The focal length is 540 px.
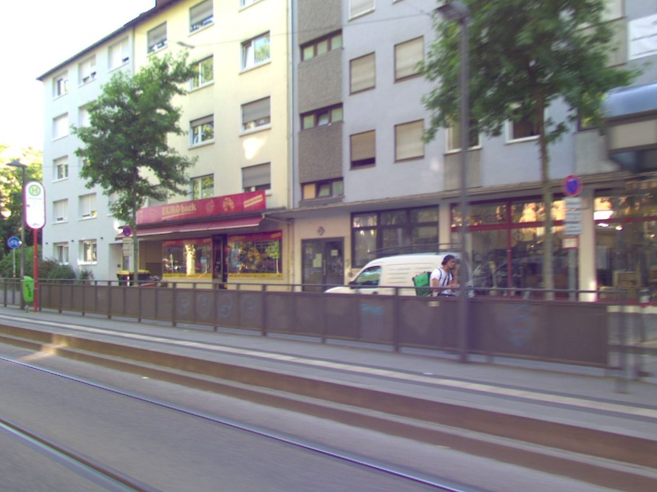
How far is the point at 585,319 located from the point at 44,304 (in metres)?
14.9

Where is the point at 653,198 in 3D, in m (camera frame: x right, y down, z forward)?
(9.85, -1.38, 16.54)

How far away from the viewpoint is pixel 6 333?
11094 millimetres

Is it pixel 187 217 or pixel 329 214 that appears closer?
pixel 329 214

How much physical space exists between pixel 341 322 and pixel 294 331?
1051mm

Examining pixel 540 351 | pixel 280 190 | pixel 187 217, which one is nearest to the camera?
pixel 540 351

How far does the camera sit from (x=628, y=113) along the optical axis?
4.77 meters

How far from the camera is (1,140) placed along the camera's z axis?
63.4 meters

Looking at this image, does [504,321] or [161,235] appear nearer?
[504,321]

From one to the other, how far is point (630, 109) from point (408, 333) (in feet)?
13.4

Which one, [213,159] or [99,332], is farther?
[213,159]

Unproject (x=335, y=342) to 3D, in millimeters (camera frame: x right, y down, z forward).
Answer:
(113, 1596, 9098)

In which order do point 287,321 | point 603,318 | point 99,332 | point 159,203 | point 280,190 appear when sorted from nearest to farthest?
point 603,318 → point 287,321 → point 99,332 → point 280,190 → point 159,203

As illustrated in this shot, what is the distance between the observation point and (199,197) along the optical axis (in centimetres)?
2859

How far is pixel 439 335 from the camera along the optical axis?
24.5 ft

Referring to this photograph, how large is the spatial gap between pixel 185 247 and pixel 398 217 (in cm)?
1289

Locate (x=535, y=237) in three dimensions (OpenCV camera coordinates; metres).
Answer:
(8.95, -0.35, 23.47)

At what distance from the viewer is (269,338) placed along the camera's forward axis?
937 centimetres

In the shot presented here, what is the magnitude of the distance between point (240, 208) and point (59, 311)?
9422 mm

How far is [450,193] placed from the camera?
15661mm

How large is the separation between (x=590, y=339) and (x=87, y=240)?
32549 millimetres

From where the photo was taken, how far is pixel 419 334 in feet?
24.8

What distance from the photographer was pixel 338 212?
65.2 feet
